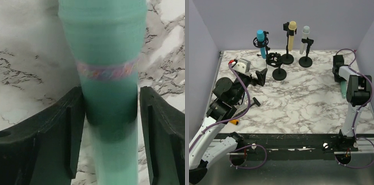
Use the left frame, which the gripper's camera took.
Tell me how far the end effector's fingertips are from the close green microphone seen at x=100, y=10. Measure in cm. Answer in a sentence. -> Measured at the fingertips, my distance to the close green microphone seen at x=100, y=10 is 6.5cm.
